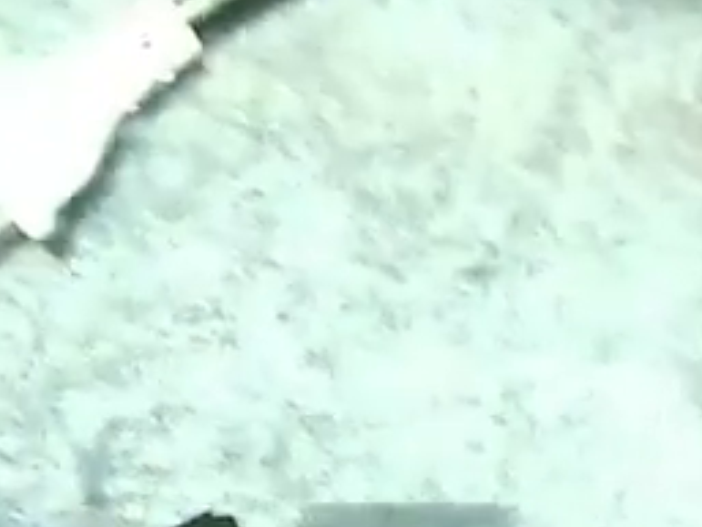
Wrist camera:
From where the picture was taken, pixel (x=501, y=318) is about 8.0 inches away.
In this image, the depth of pixel (x=482, y=96) is roughly 7.7 inches.
In camera coordinates, pixel (x=80, y=290) has a depth of 7.7 inches.
The distance between the lens and pixel (x=192, y=17) is 7.5 inches.
Measured from the camera, pixel (x=564, y=350) is 8.1 inches away.
From where the picture was taken, pixel (x=389, y=34) is about 7.6 inches away.
